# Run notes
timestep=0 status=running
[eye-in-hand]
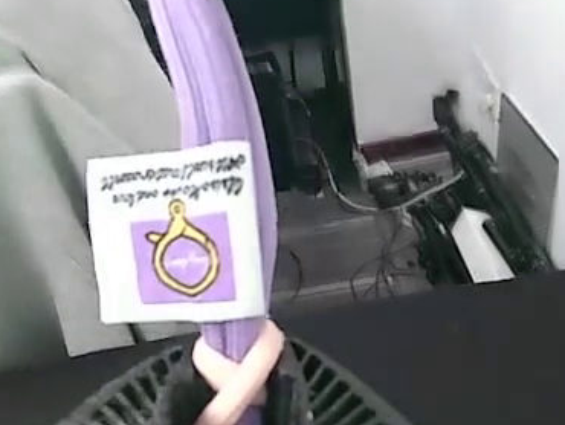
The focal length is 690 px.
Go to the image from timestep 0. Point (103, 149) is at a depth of 63.5 cm.
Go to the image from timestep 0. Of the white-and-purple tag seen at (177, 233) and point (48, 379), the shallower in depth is the white-and-purple tag seen at (177, 233).
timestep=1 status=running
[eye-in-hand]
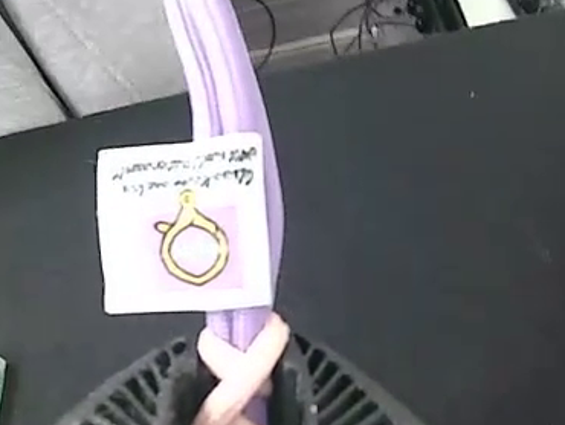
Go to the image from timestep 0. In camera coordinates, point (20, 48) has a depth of 65.3 cm.
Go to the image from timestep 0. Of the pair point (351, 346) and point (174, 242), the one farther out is point (351, 346).
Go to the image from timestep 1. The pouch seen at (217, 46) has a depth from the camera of 13.8 cm.
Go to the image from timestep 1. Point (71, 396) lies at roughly 36.7 cm from the camera.
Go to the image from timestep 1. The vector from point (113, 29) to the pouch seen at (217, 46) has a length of 40.8 cm.
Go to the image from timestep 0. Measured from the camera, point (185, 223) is 12.4 cm away.
